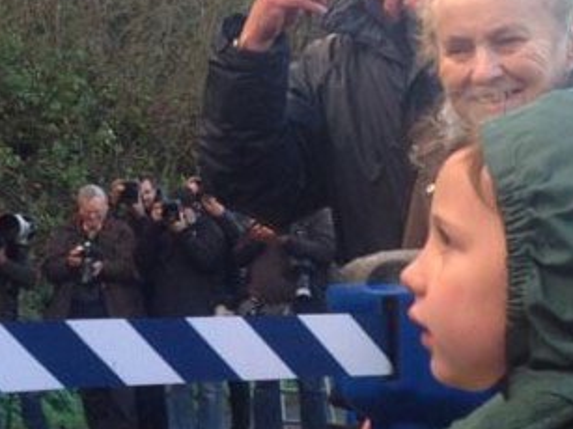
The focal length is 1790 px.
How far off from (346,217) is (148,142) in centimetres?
1602

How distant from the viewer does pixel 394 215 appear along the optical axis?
11.7ft

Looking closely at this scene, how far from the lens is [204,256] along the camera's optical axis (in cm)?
1357

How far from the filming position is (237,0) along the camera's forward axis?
2077cm

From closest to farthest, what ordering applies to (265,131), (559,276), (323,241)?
1. (559,276)
2. (265,131)
3. (323,241)

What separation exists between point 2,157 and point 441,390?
15.0 meters

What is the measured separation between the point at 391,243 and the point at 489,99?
26.2 inches

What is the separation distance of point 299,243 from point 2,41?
19.8 ft

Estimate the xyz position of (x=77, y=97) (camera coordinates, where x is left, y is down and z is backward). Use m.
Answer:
(2.18, -1.23, -18.76)

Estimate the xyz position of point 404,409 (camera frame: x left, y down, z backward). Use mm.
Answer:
(-174, 293, -2746)

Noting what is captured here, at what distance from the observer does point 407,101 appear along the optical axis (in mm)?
3517

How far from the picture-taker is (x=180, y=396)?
13629 millimetres

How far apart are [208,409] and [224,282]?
100 cm

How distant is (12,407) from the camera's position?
14161 millimetres

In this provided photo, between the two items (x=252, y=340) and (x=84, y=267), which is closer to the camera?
(x=252, y=340)

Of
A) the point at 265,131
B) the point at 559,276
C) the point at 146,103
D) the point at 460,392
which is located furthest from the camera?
the point at 146,103

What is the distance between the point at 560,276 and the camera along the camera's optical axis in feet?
6.56

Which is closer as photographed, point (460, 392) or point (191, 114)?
point (460, 392)

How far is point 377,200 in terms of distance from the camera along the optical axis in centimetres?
359

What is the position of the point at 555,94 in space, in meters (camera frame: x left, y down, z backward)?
(-0.31, -0.14, -2.18)

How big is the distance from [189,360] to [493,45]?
0.73 metres

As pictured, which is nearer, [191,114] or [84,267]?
[84,267]

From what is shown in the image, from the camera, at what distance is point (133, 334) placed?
303 centimetres
